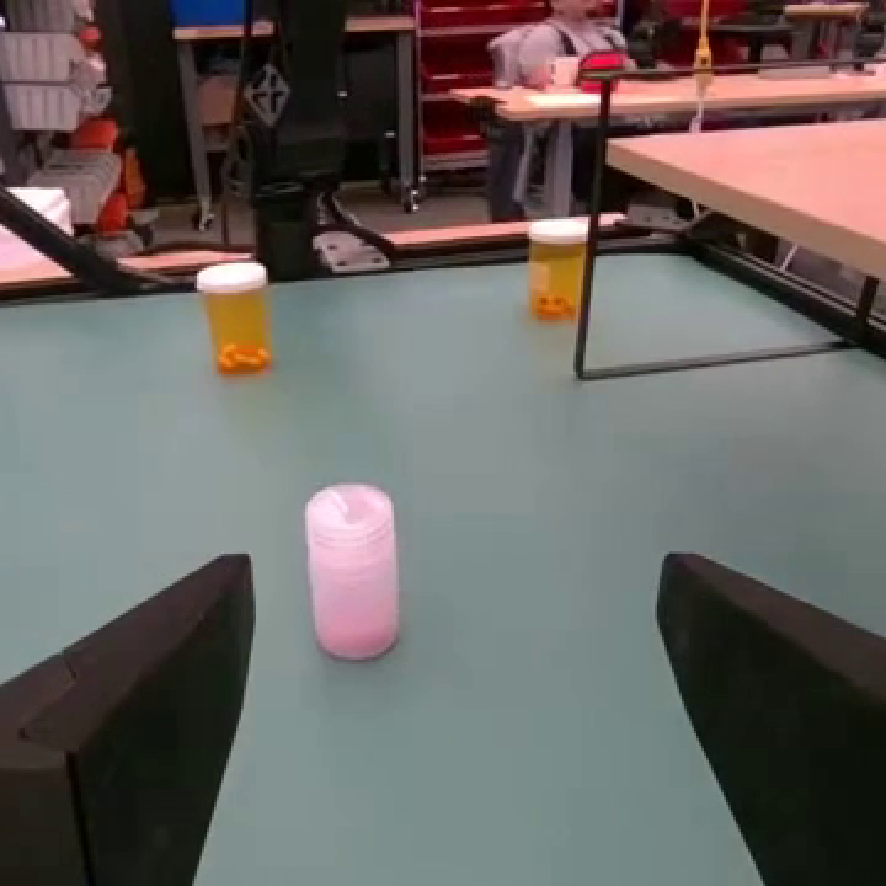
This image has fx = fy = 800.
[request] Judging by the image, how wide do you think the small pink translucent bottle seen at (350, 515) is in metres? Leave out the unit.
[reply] 0.031
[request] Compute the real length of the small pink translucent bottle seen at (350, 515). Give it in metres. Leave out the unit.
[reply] 0.066
